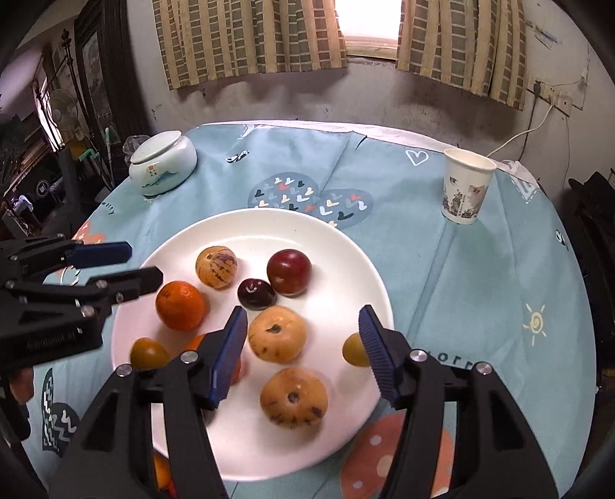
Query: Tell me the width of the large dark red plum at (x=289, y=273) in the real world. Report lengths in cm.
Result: Approx. 3.7 centimetres.
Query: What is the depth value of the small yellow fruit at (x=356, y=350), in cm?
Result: Approx. 15.3 centimetres.
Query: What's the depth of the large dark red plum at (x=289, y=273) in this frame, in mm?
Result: Approx. 191 millimetres.
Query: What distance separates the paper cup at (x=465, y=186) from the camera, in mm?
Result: Approx. 221 millimetres.
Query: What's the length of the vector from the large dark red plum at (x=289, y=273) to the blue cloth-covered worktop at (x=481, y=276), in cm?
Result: Approx. 20.4 centimetres.
